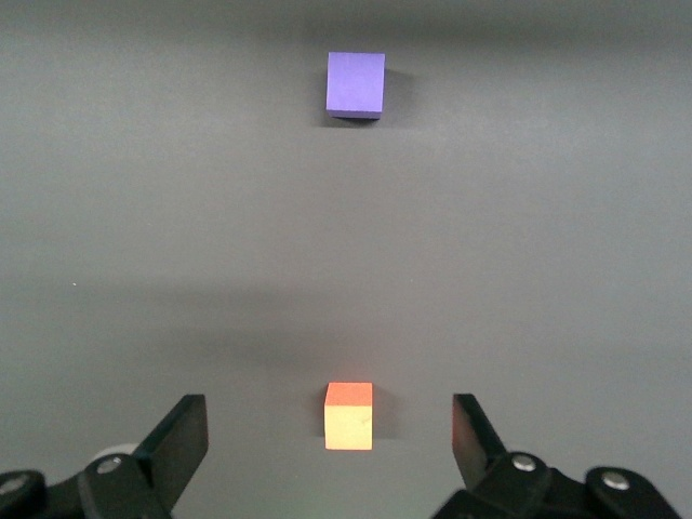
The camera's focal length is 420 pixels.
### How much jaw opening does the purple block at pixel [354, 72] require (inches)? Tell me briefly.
Looks like 2.3in.

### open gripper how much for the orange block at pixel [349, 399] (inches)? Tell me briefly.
Around 2.3in across.

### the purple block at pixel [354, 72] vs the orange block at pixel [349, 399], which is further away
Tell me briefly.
My answer is the orange block.

